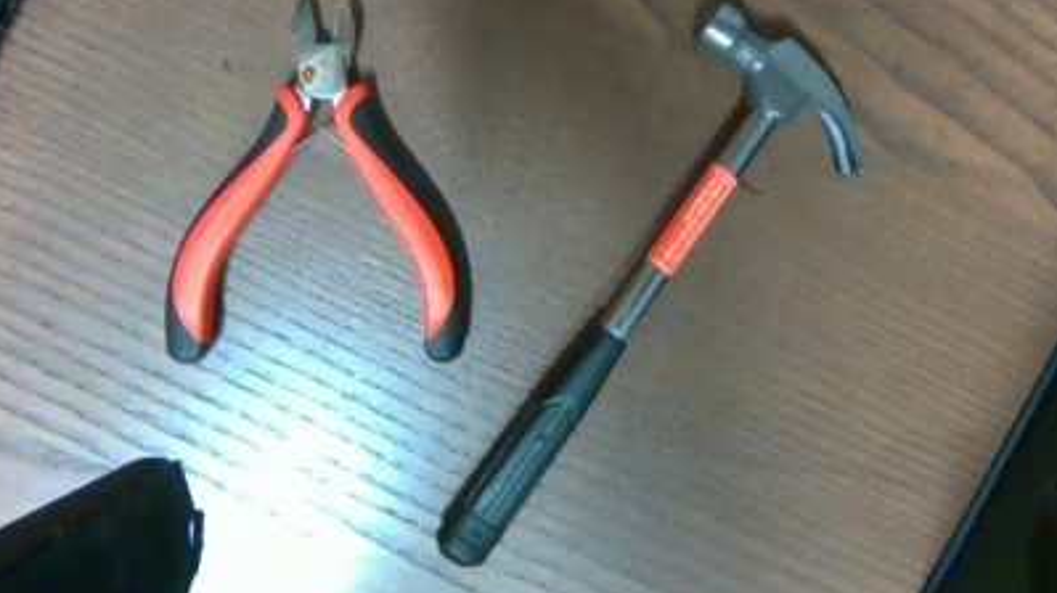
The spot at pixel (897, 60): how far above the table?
0in.

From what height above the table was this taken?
10in.

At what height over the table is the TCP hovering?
7in.

